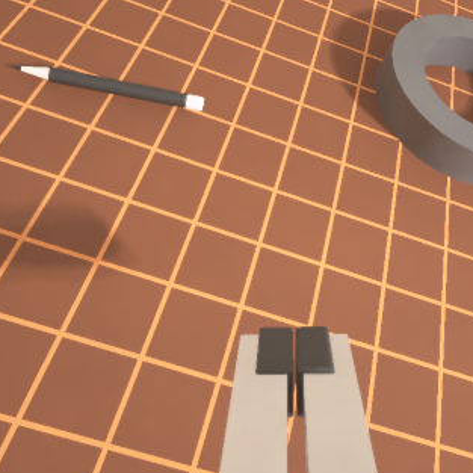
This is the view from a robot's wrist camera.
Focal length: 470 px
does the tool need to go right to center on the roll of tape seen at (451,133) yep
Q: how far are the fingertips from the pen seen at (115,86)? 160 millimeters
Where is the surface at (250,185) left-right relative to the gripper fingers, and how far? 20 millimeters to the left
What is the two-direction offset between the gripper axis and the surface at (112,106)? 87 millimeters to the left, 54 millimeters up
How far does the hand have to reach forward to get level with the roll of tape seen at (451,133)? 130 millimeters
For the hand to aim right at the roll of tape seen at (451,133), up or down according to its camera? up
